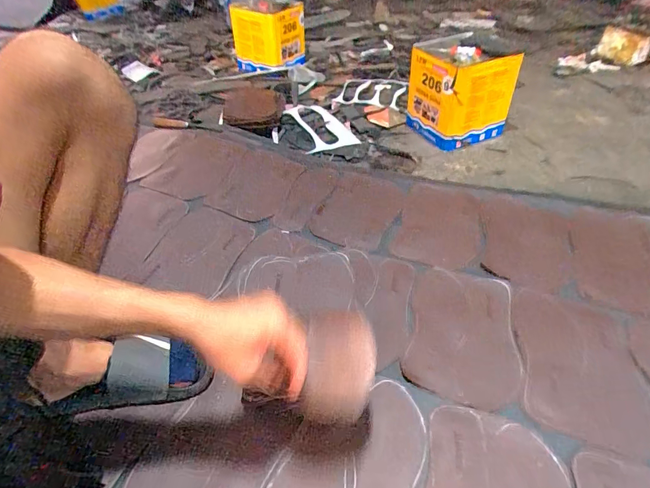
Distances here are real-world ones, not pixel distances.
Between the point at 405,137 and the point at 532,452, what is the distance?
95.4cm

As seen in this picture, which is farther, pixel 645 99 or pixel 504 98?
pixel 645 99

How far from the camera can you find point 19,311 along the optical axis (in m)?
0.332

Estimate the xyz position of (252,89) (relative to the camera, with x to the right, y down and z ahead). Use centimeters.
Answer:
(-30.4, -65.1, 157.2)

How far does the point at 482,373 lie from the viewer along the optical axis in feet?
1.836

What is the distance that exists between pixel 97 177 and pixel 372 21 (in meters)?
2.436

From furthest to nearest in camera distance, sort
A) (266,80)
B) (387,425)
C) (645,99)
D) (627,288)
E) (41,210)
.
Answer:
(266,80)
(645,99)
(627,288)
(387,425)
(41,210)

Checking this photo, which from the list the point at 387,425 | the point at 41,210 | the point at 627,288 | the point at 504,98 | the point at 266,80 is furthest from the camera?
the point at 266,80

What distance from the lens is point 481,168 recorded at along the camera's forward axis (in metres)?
1.098

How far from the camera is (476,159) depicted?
1.141 meters

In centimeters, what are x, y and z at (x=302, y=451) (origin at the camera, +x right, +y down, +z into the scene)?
(-2.9, 26.9, 49.0)

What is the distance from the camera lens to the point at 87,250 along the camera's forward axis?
0.458 meters

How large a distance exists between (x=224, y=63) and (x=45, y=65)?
1838mm

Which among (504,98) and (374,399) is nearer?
(374,399)

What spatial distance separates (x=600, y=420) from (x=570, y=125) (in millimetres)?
1192

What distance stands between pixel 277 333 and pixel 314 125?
110.4 cm

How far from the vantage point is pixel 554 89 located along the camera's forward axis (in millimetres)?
1413

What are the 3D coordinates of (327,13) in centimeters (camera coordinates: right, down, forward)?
(1.8, -158.0, 253.2)

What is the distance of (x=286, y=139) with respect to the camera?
126.6 centimetres

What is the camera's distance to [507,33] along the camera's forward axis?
1.924m

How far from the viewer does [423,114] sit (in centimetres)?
117.8

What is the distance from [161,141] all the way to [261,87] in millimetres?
627

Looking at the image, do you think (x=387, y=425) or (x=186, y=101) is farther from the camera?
(x=186, y=101)
